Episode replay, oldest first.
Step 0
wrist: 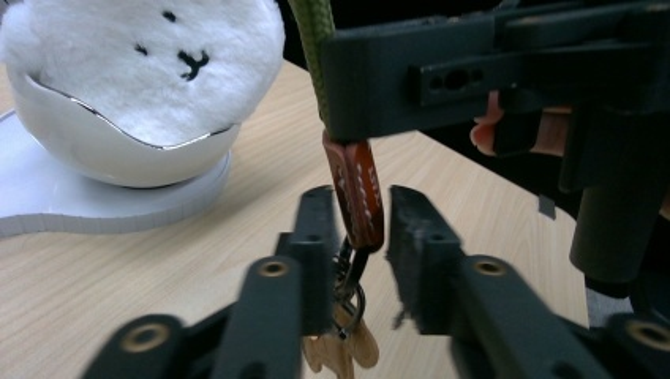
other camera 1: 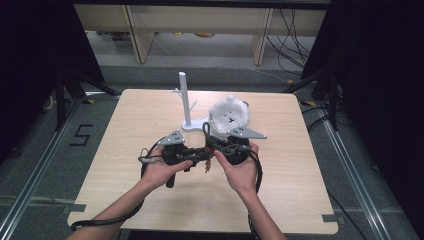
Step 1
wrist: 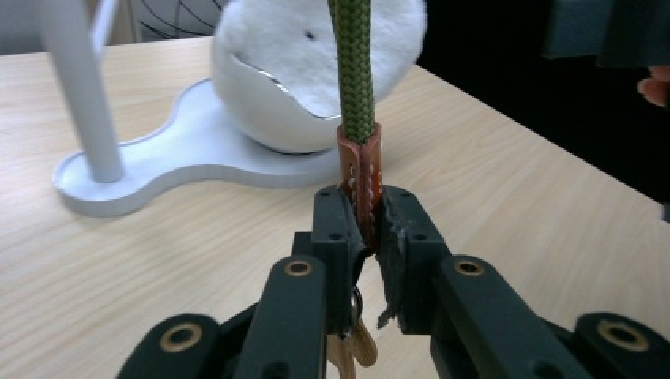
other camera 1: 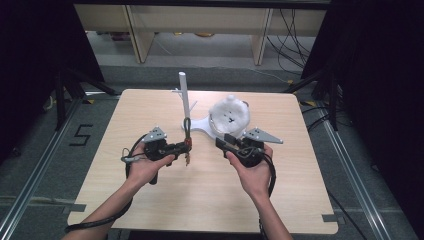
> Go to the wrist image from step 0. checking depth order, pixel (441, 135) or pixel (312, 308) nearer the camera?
pixel (312, 308)
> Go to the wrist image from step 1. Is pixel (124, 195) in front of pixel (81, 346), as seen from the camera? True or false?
false
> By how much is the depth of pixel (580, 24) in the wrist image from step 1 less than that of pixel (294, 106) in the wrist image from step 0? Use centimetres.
29.9 cm
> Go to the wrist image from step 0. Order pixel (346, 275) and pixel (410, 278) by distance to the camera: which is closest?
pixel (410, 278)
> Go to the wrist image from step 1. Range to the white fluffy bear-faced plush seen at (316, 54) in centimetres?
roughly 25.0 cm
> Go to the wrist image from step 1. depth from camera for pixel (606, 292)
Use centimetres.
roughly 28.3 cm
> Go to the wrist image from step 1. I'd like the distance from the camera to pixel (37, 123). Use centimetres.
roughly 26.8 cm
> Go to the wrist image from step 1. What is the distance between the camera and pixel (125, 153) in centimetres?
roughly 24.9 cm
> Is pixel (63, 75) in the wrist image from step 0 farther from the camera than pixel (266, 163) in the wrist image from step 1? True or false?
false
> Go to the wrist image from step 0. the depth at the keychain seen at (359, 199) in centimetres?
roughly 9.7 cm
